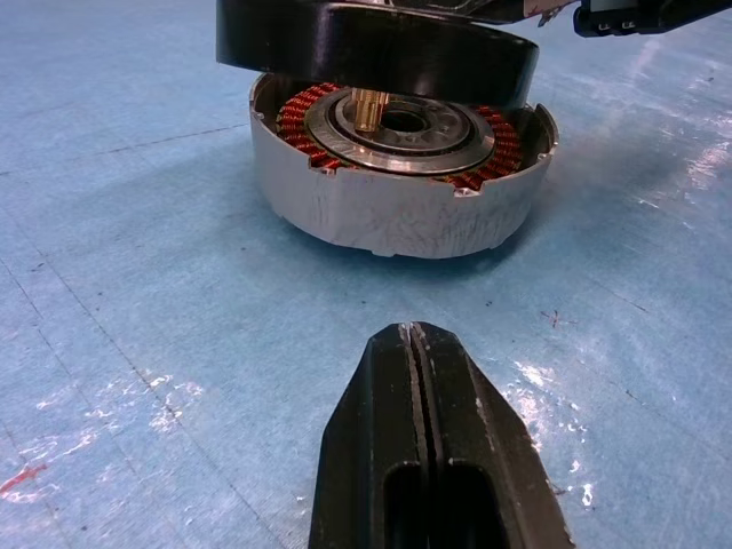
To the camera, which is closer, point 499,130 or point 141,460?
point 141,460

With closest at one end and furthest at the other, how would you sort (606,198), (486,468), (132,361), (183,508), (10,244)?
1. (486,468)
2. (183,508)
3. (132,361)
4. (10,244)
5. (606,198)

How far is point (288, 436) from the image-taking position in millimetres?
98

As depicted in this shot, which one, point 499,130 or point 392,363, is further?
point 499,130

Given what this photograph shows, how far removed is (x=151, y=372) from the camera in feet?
0.346

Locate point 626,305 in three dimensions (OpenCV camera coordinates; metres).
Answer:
(0.079, 0.007, 0.135)

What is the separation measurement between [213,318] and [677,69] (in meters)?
0.345

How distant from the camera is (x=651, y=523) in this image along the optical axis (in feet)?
0.301

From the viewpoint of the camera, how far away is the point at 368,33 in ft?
0.305

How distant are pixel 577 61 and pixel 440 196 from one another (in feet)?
0.794

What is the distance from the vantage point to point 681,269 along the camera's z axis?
150mm

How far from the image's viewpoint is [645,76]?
0.925 ft

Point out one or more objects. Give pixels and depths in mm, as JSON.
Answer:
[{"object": "motor housing", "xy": [395, 206], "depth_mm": 115}, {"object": "rotor", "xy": [378, 52], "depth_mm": 95}]

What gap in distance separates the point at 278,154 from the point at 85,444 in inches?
3.20

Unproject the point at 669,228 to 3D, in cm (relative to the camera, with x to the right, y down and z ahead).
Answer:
(11.4, -2.1, 16.7)

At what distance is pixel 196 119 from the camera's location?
188mm

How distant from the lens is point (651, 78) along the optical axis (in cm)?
28.0

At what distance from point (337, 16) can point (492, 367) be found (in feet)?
0.291
